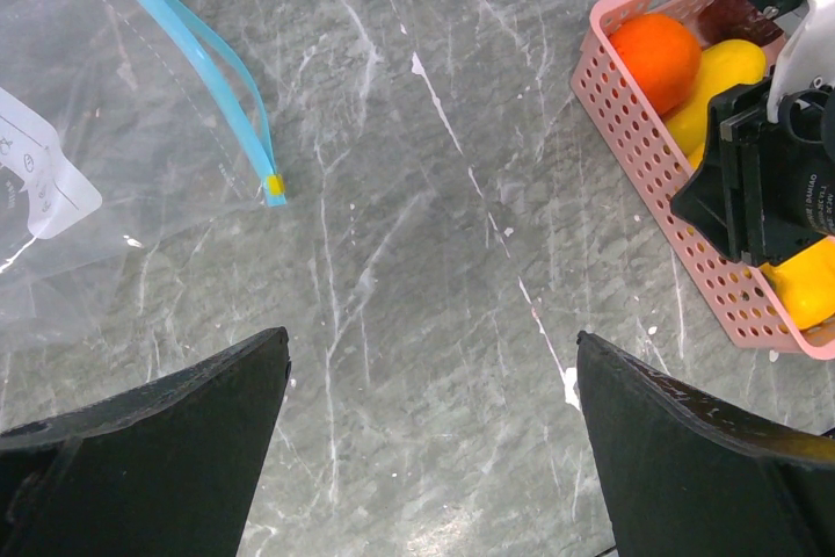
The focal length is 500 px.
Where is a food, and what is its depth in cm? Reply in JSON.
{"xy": [659, 49], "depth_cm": 36.0}
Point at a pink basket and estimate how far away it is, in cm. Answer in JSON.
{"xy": [733, 287], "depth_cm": 36.7}
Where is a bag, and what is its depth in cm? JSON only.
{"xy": [64, 202], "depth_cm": 27.0}
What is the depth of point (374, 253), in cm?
39.9
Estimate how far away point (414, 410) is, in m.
0.381
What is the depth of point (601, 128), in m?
0.425
